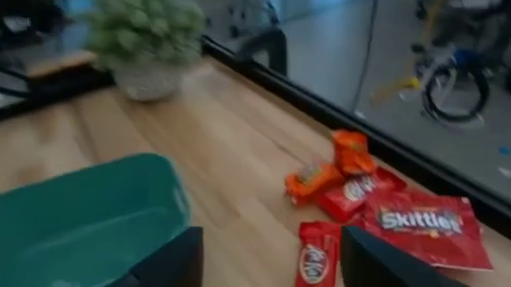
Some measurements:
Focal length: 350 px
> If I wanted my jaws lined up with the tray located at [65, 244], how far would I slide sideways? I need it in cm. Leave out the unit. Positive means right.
-15.7
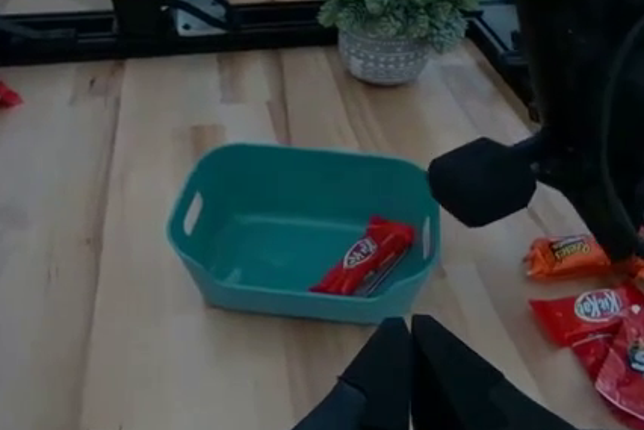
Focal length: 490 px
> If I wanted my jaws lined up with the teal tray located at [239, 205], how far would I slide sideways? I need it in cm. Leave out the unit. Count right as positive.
-9.1
